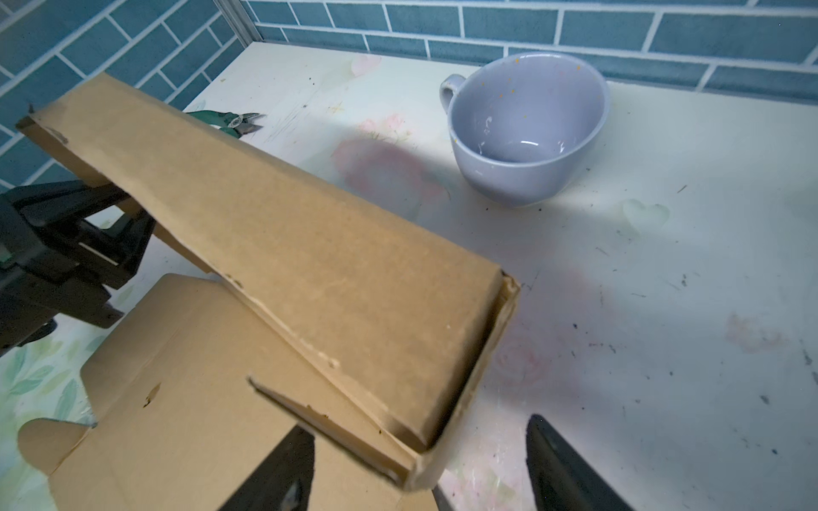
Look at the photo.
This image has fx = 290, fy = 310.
In image terms, the vertical direction the cardboard at (185, 432) must move to reach the lilac ceramic cup at (526, 110) is up.
Carrying the lilac ceramic cup at (526, 110) to the cardboard at (185, 432) means a horizontal move to the left in the frame.
